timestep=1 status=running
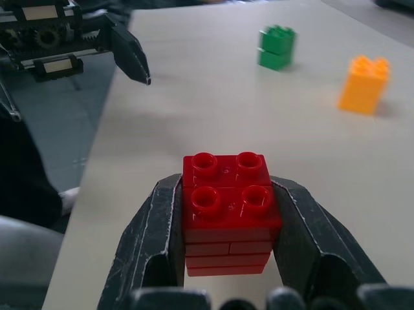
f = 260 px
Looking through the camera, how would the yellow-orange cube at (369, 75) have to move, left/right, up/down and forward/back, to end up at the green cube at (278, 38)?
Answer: left 59 mm, up 63 mm, forward 69 mm
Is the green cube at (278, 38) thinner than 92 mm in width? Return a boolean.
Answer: true
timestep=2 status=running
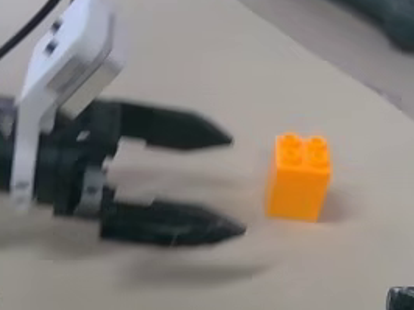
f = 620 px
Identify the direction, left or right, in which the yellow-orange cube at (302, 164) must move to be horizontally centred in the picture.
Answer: left
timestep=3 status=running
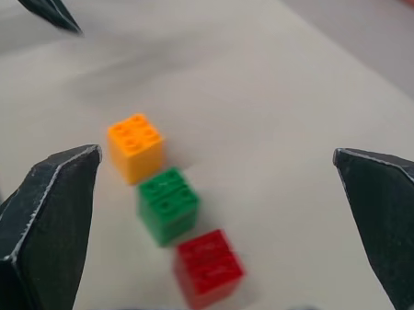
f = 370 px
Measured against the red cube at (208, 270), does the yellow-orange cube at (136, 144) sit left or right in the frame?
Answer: left
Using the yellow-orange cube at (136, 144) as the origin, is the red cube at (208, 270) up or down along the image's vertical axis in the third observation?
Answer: down
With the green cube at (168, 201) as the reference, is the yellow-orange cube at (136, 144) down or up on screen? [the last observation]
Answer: up
